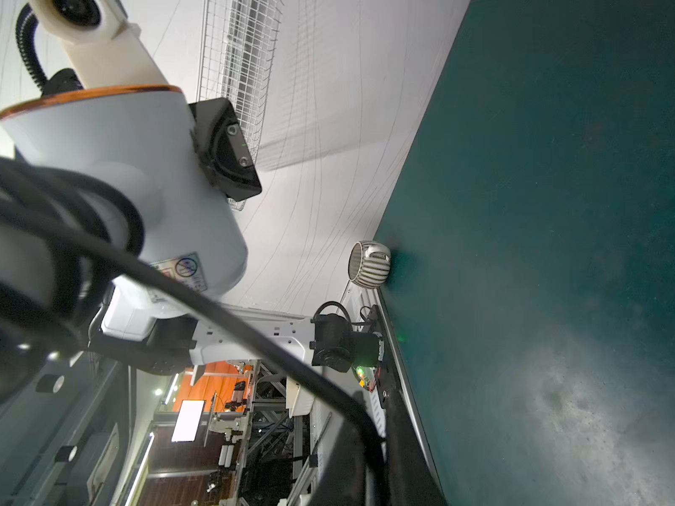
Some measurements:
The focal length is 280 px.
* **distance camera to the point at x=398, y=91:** 0.625 metres.
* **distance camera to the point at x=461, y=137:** 0.462 metres.
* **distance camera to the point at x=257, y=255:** 0.811 metres.
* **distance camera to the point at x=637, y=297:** 0.194 metres.
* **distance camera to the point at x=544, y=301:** 0.266 metres.
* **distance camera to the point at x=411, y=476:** 0.062 metres.
